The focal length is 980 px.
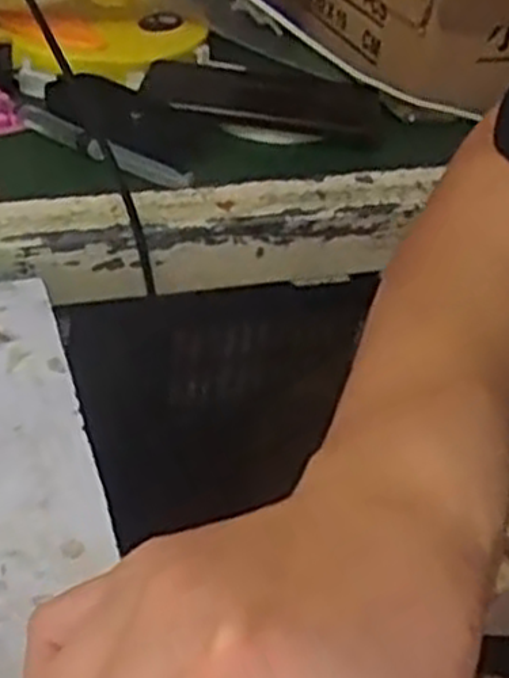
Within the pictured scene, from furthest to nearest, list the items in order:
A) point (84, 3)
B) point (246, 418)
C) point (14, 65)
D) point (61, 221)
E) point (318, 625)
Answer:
point (246, 418), point (84, 3), point (14, 65), point (61, 221), point (318, 625)

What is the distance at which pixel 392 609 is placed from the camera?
0.240 meters

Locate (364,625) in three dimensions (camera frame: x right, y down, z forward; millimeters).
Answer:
(24, 64, 232)

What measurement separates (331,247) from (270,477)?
46.5cm

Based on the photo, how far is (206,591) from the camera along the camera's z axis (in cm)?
22.6

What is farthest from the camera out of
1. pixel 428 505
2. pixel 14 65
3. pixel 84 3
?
pixel 84 3

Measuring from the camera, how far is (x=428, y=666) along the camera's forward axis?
0.780 feet

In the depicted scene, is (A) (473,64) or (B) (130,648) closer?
(B) (130,648)

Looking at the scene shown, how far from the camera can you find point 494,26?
68.1 cm

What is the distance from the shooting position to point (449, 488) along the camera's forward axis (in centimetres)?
27.8

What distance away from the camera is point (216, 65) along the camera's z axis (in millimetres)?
745

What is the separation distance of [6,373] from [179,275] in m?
0.148

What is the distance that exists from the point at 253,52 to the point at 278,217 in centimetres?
25.5

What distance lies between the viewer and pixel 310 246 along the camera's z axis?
59.1cm

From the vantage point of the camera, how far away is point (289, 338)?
41.86 inches

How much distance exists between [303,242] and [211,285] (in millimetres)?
60

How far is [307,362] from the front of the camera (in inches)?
41.61

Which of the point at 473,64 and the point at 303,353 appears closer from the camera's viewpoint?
the point at 473,64

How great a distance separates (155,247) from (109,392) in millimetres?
508

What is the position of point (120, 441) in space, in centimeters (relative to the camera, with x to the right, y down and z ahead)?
(-14.2, 10.8, 103.5)

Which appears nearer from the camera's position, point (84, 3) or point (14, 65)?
point (14, 65)

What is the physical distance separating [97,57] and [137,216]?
21.0 centimetres

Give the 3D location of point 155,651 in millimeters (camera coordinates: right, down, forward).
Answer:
(-23, 70, 225)
